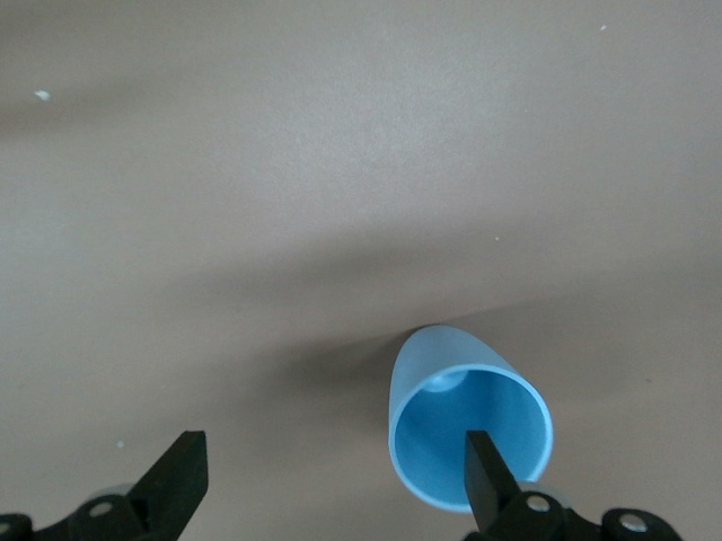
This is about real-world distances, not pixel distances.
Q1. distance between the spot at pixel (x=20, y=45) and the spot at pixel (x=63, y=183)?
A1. 8.2 cm

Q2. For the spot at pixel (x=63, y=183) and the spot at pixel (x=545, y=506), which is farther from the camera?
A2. the spot at pixel (x=63, y=183)

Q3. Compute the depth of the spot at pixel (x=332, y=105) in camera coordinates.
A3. 27.2 cm

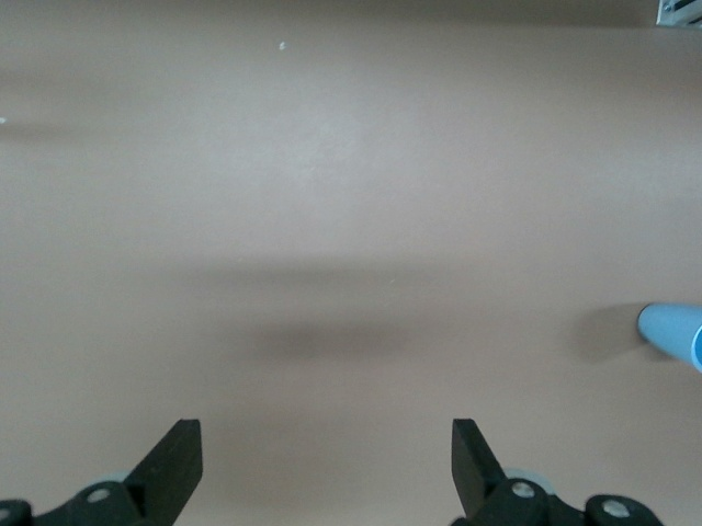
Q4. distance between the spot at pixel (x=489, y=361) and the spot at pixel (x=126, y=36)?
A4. 60.7 cm

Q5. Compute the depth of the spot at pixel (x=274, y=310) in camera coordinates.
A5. 55.5 cm

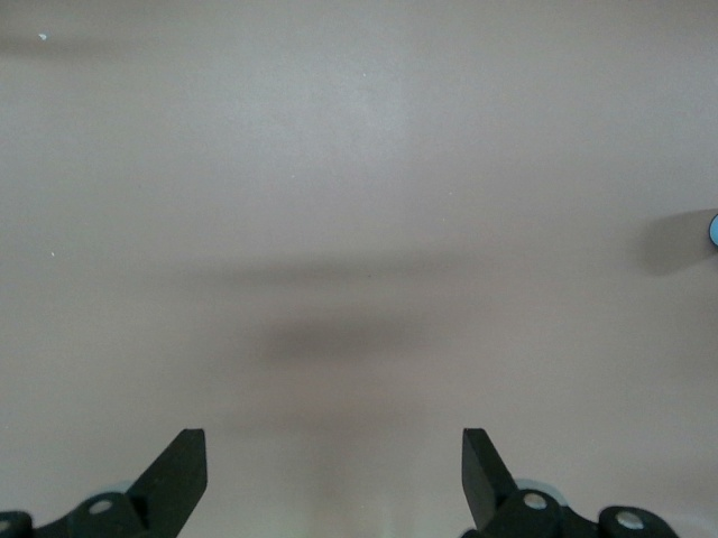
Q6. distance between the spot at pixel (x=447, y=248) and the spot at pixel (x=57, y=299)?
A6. 50.4 cm

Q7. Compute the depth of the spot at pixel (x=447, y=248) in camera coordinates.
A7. 56.5 cm

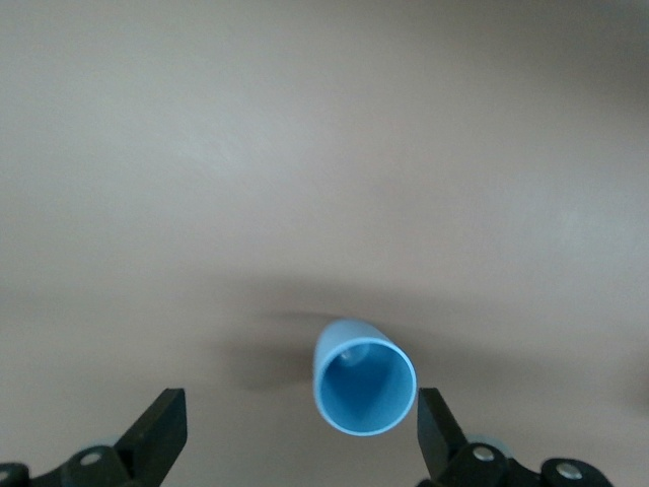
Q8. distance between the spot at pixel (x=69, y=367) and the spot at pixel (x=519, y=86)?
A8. 51.2 cm

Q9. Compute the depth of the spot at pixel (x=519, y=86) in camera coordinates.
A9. 37.8 cm

